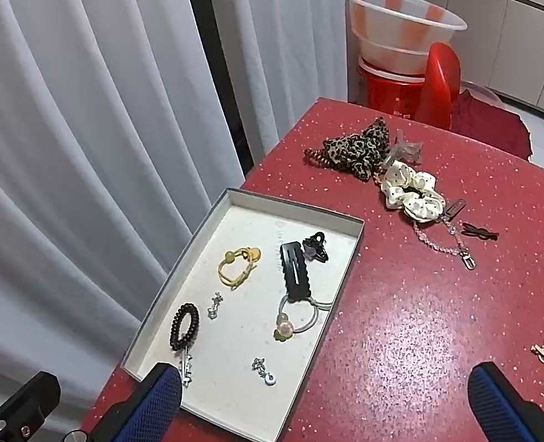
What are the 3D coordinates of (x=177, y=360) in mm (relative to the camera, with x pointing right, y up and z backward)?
(-119, -164, -380)

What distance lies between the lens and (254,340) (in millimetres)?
378

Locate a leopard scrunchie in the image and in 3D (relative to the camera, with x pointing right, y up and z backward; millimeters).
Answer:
(355, 148), at (126, 114, -511)

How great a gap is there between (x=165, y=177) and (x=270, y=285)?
0.322 m

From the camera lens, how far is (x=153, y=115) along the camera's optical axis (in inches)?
20.95

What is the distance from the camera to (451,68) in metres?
0.825

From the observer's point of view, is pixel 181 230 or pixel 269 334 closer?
pixel 269 334

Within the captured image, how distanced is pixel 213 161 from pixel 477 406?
689mm

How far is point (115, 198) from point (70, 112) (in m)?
0.178

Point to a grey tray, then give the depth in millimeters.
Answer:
[344,245], 436 millimeters

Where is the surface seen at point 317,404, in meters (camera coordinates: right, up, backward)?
(0.044, -0.192, -0.322)

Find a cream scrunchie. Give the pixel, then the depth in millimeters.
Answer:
(413, 193), 442 millimeters

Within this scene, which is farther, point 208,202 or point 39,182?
point 208,202

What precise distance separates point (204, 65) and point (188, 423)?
569mm

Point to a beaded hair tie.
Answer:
[297,318]

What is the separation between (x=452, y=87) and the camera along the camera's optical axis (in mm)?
821

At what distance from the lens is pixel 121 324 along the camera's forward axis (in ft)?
2.039

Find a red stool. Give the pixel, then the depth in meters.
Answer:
(441, 87), 0.782 meters

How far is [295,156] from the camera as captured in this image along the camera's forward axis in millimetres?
568

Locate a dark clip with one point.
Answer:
(480, 232)

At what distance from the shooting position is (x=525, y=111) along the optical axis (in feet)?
4.699

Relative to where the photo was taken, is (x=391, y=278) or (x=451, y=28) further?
(x=451, y=28)

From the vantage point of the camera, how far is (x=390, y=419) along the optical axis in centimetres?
29.5
